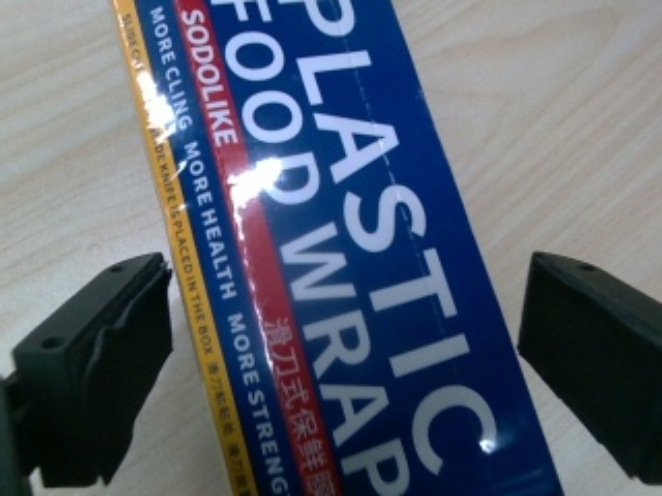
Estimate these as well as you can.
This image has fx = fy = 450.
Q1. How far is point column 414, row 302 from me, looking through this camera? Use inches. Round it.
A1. 3 in

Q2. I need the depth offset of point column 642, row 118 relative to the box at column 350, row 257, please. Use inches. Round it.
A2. 3 in

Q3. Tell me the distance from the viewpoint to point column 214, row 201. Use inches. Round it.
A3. 3 in

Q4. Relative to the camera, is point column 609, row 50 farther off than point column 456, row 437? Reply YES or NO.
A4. YES

